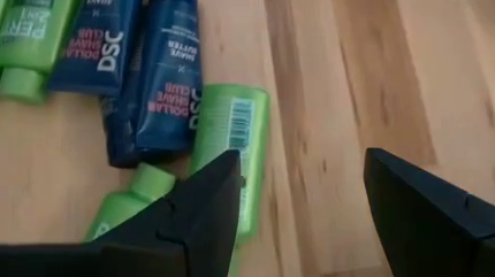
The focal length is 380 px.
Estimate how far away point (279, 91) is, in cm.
22.7
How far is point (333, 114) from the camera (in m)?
0.22
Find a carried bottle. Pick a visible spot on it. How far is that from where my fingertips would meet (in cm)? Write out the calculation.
Where the fingertips would meet: pixel (309, 161), depth ≈ 10.9 cm
Carried bottle: pixel (123, 202), depth ≈ 18.5 cm
Forward = object depth - fingertip depth = 18.5 - 10.9 = 7.6 cm
Right of the fingertips ≈ -8.5 cm
Down from the fingertips ≈ 3.4 cm
Distance = sqrt(forward^2 + right^2 + down^2) = sqrt(7.6^2 + (-8.5)^2 + 3.4^2) = 11.9 cm
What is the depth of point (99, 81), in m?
0.20
